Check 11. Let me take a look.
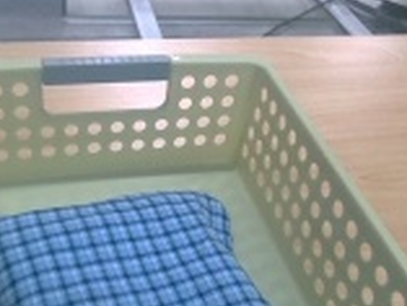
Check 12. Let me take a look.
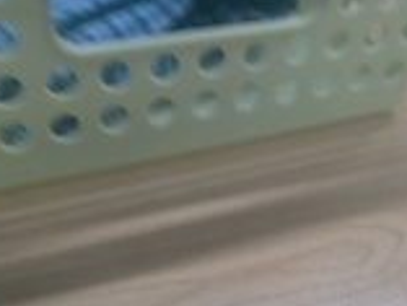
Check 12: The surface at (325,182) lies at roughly twenty centimetres from the camera.
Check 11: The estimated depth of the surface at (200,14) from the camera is two hundred eleven centimetres.
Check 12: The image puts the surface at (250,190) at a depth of nineteen centimetres.
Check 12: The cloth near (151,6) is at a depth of twenty centimetres.
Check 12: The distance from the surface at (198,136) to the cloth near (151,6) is five centimetres.
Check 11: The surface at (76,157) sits thirty-seven centimetres from the camera.
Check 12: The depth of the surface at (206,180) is nineteen centimetres.
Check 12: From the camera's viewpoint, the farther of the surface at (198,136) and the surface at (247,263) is the surface at (198,136).
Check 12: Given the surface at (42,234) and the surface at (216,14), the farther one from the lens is the surface at (216,14).
